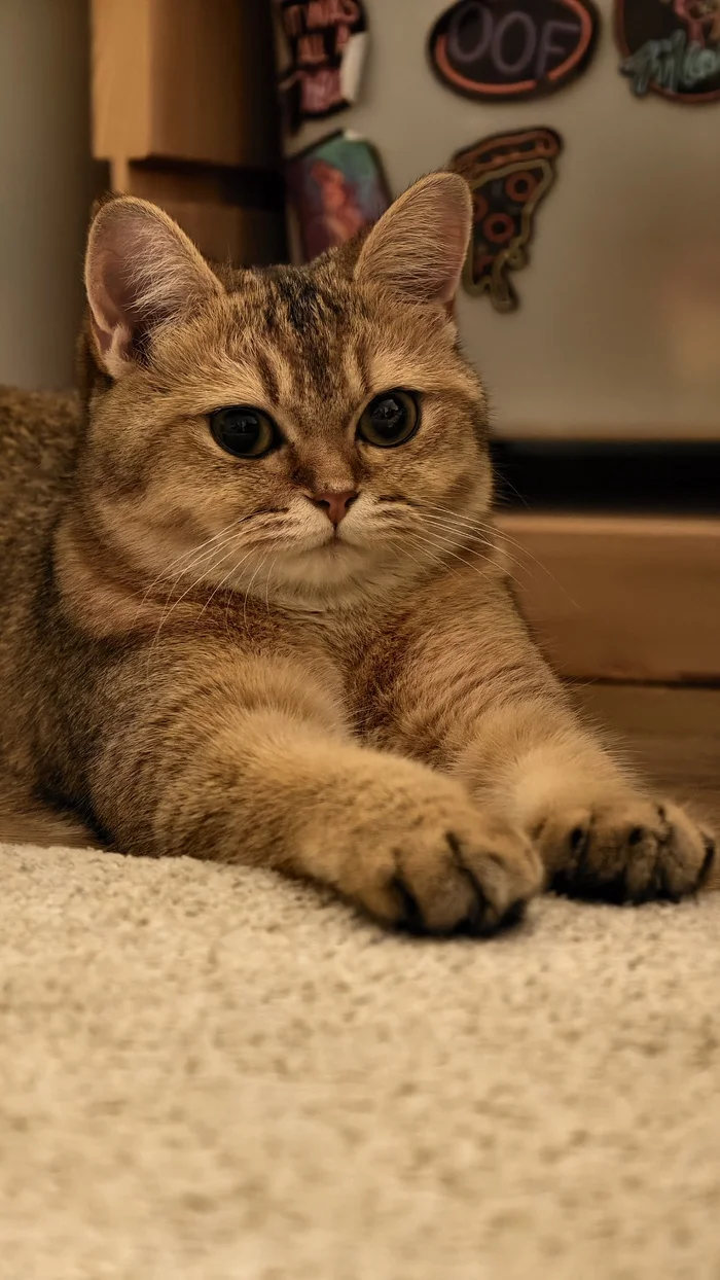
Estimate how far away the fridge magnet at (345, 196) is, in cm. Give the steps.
Opposite edges: (292, 212), (383, 166)
Actual size ≈ 4.2 cm
Size in the image = sqrt((383 - 292)^2 + (212 - 166)^2) = 102 px
Focal length ≈ 1830 px
Depth = focal length * actual size / size in the image = 1830 * 4.2 / 102 = 75.4 cm
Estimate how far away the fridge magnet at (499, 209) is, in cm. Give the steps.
Opposite edges: (549, 128), (496, 310)
Actual size ≈ 7.4 cm
Size in the image = sqrt((549 - 496)^2 + (310 - 128)^2) = 190 px
Depth = focal length * actual size / size in the image = 1830 * 7.4 / 190 = 71.3 cm
